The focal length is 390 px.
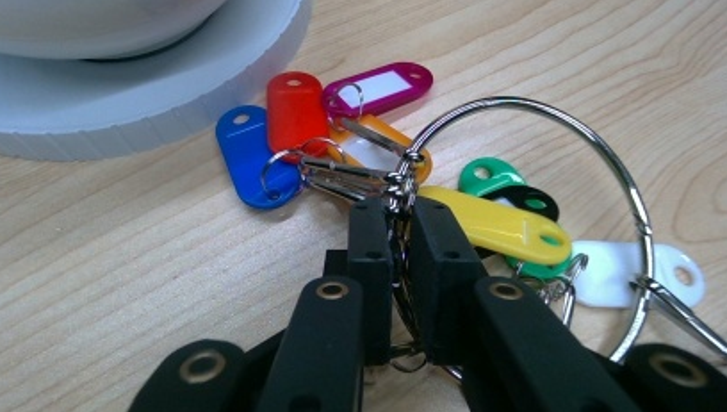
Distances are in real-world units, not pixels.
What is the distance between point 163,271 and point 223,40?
0.09m

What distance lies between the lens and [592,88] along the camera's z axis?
16.4 centimetres

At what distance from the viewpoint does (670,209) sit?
5.53 inches

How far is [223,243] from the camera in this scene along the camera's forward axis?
0.411 ft

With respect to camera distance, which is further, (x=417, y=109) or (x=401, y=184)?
(x=417, y=109)

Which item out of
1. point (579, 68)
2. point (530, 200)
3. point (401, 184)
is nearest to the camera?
point (401, 184)

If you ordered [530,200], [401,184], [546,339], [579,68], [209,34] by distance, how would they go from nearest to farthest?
[546,339], [401,184], [530,200], [209,34], [579,68]

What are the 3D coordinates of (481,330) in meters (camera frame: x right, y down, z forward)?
(0.020, 0.021, 0.066)

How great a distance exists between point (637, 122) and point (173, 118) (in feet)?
0.59

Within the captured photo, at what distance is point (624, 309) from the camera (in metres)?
0.12

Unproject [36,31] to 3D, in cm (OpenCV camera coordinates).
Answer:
(-8.4, -4.5, 9.7)

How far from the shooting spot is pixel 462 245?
8.1cm

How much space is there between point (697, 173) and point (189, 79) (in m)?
0.19

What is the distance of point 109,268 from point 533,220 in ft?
0.43

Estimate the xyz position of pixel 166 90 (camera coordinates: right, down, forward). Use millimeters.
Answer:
(-69, -41, 134)

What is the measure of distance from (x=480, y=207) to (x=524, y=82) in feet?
0.29

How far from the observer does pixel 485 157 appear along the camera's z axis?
0.451ft

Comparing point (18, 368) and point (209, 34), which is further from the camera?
point (209, 34)

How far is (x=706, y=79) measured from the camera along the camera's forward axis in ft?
0.56

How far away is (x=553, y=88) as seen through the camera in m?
0.16

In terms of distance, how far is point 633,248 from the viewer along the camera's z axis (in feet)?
0.43

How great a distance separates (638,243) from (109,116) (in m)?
0.18

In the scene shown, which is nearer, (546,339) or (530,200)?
(546,339)
